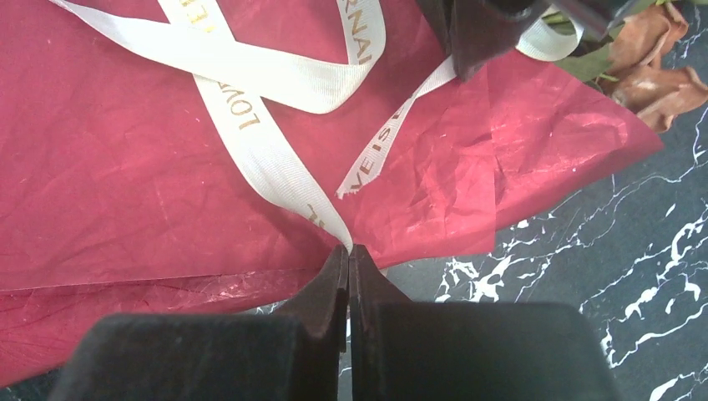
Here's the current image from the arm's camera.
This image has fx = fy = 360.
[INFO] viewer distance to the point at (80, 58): 0.171 m.
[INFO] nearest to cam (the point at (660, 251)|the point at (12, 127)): The point at (12, 127).
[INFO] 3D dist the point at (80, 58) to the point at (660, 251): 0.369 m.
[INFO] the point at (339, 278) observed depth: 0.101 m.
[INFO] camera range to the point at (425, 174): 0.182 m.
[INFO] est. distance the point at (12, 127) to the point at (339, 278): 0.176 m.
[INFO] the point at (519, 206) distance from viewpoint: 0.183 m.
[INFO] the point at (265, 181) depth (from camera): 0.175 m.
